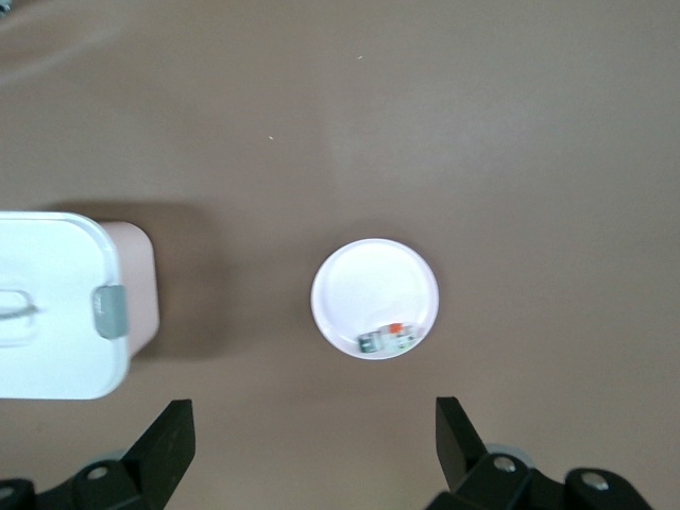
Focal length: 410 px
What depth does the camera see the spot at pixel column 616, row 236 at? In cm, please.
Answer: Approximately 57.7 cm
Quick one: depth of the spot at pixel column 423, row 373? In cm, please.
Answer: Approximately 63.6 cm
What's the range from the camera to the spot at pixel column 95, row 32? In cm, please.
Answer: Approximately 59.0 cm
how far is the spot at pixel column 573, row 190 from the spot at pixel column 95, row 32 in real life
In cm, please.
Answer: Approximately 72.0 cm
Estimate how far from the lens the spot at pixel column 103, row 101 is. In cm, please.
Answer: Approximately 60.5 cm
Using depth, how far is the spot at pixel column 103, row 101 from the spot at pixel column 423, row 373? In cm, please.
Answer: Approximately 63.3 cm
Tell me the distance from the viewpoint to the spot at pixel column 405, row 112. In cm, please.
Answer: Approximately 57.3 cm
